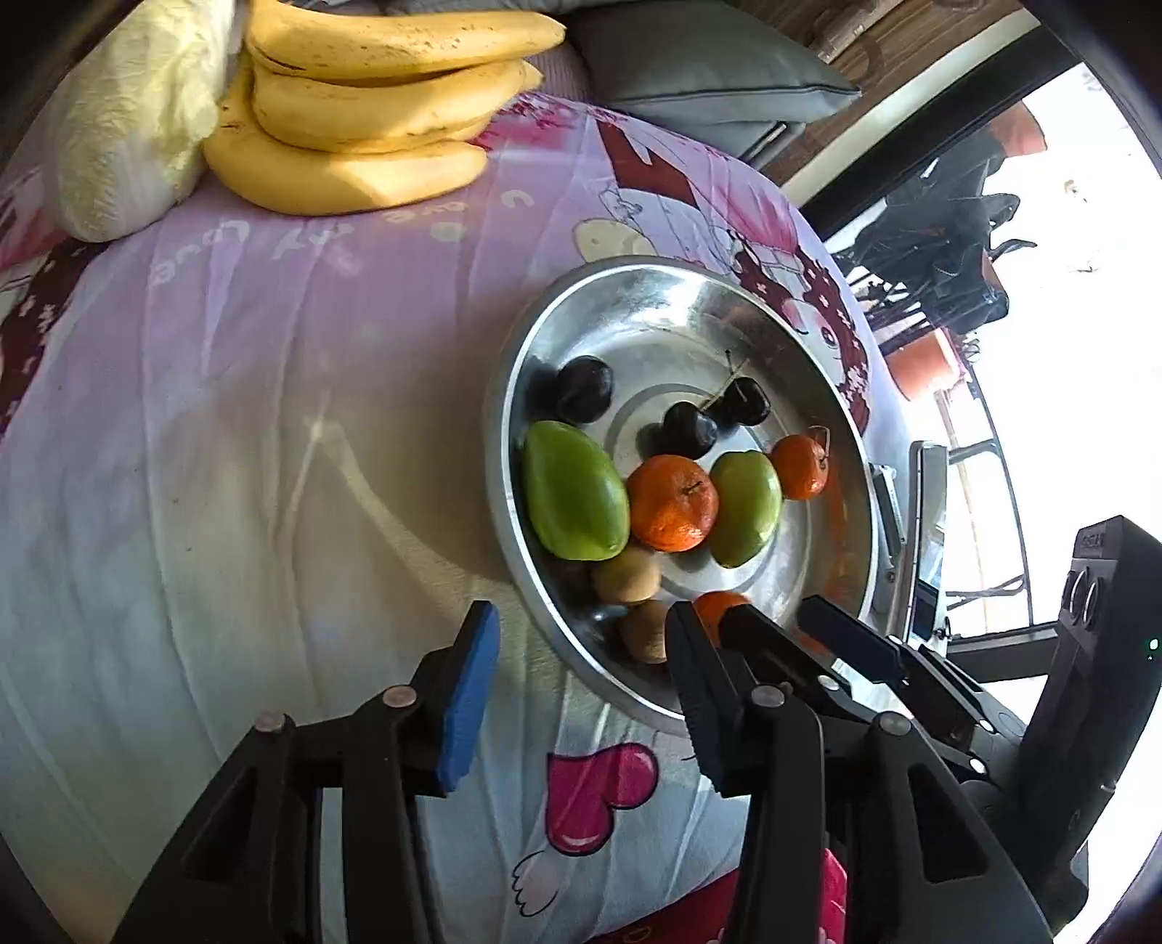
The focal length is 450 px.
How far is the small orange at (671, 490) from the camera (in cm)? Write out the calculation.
Physical size ≈ 3.9 cm
Endpoints: (668, 454), (678, 551)
Size in the image = sqrt((678 - 668)^2 + (551 - 454)^2) = 98 px
Distance from the camera = focal length * physical size / size in the image = 450 * 3.9 / 98 = 17.9 cm
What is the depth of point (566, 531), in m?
0.155
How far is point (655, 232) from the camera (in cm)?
25.9
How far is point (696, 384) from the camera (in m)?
0.238
